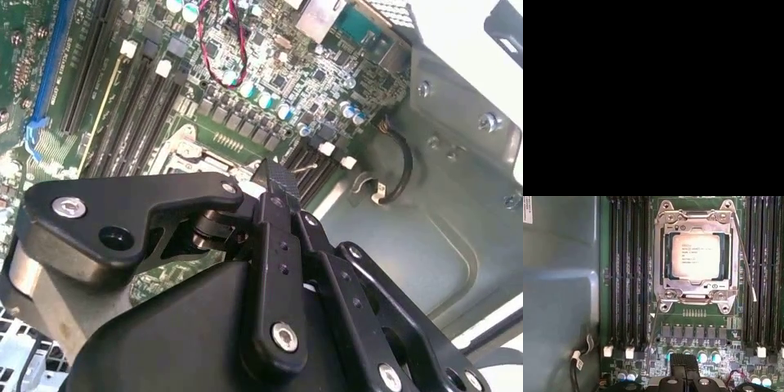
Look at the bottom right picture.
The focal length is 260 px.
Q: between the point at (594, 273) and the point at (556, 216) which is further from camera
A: The point at (594, 273).
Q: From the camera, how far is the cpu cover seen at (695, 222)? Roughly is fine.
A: 9 inches.
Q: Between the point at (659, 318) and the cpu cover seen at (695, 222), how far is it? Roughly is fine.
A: 4 inches.
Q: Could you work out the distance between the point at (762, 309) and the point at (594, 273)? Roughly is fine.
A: 6 inches.
